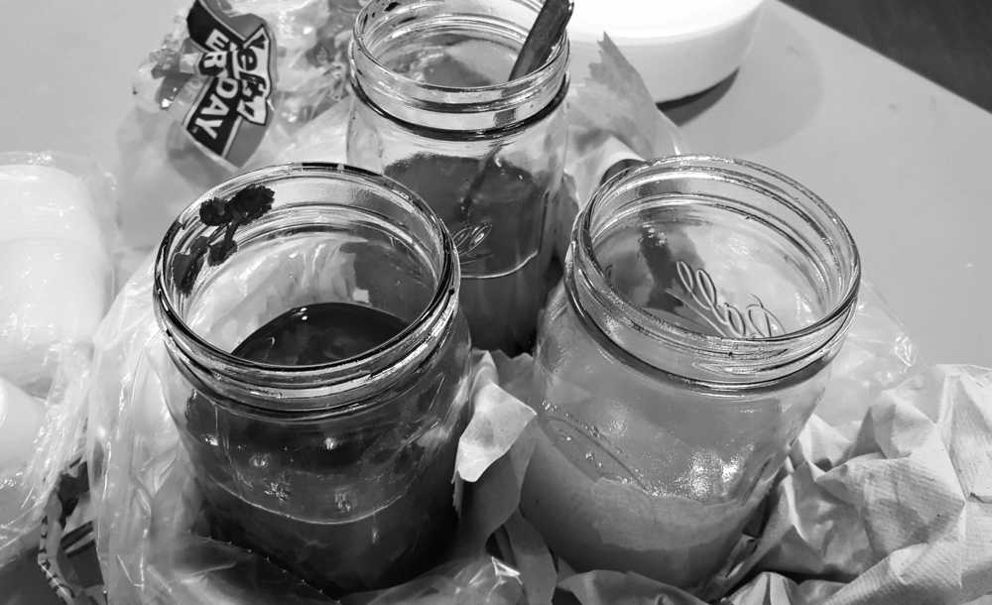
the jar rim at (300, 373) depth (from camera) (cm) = 33.8
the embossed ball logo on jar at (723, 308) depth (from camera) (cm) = 45.5
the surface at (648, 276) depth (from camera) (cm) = 45.0
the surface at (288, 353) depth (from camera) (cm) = 39.1
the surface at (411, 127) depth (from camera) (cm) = 41.1
